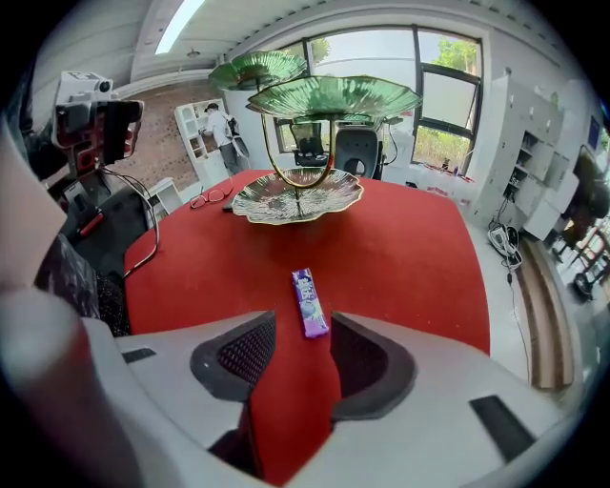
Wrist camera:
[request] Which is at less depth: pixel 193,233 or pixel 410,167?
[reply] pixel 193,233
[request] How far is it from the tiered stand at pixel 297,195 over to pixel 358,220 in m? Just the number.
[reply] 0.135
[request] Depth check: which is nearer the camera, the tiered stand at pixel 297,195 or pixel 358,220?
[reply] pixel 358,220
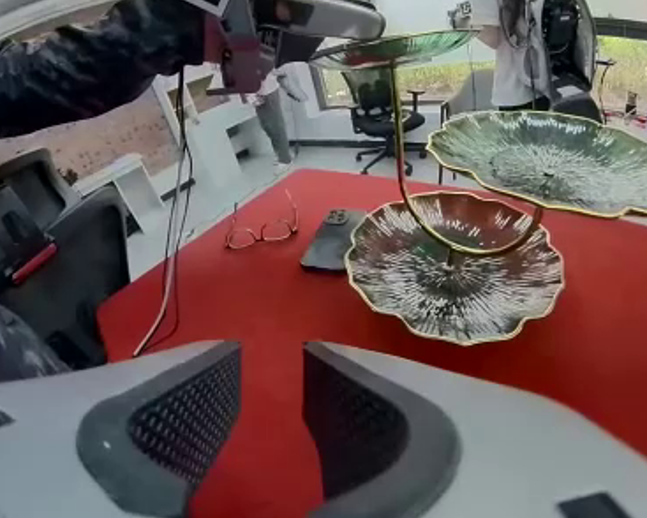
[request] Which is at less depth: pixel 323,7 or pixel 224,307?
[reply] pixel 323,7
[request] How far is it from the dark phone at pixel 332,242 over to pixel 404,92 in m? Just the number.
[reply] 2.734
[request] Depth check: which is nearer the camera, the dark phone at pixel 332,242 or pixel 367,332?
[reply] pixel 367,332
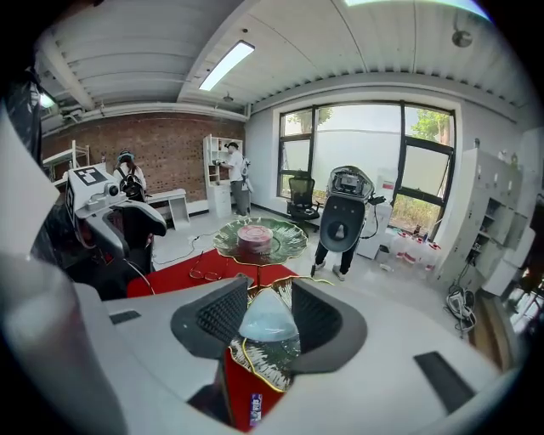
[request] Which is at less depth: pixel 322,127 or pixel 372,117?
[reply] pixel 372,117
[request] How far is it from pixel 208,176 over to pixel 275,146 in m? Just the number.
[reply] 1.873
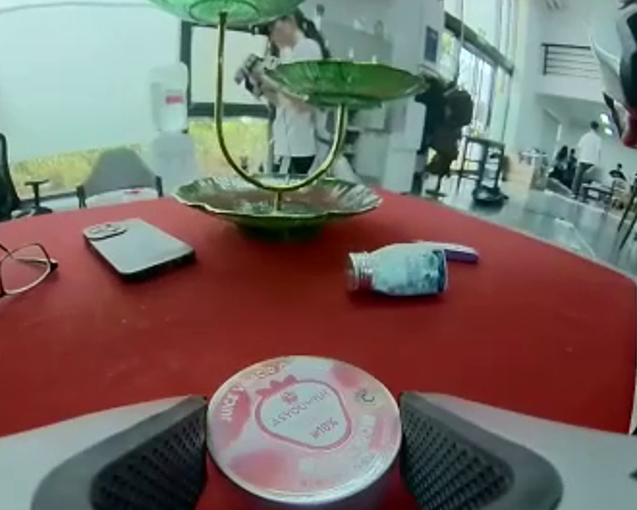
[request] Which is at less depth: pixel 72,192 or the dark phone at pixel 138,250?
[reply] dark phone at pixel 138,250
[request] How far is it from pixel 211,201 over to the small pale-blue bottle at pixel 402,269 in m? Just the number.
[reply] 0.250
